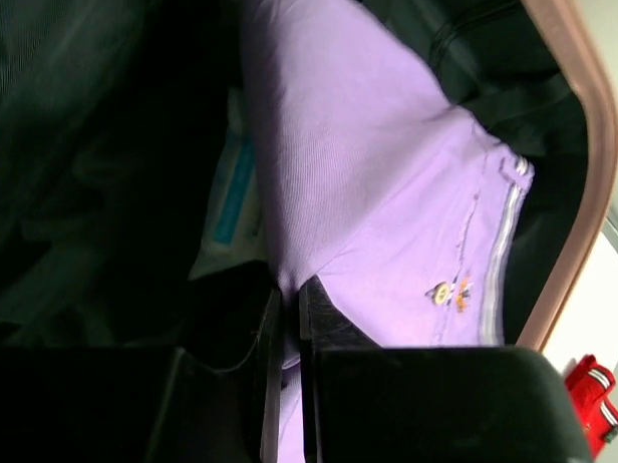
The point at <530, 293> lies at roughly 14 in from the camera.
In this image, the depth of the point at <268, 162> is roughly 6 in.
The camera is separated from the point at <503, 259> by 13 in.
Relative to the camera, the point at <613, 165> sits at a depth of 13 in.
Between the point at <405, 166> and the point at <279, 77>, the nearer to the camera turns out to be the point at <279, 77>.
From the lens, the point at <580, 383> is about 25 in away.
The direct distance between the point at <503, 259> and the point at <268, 162> works out to 11 in.
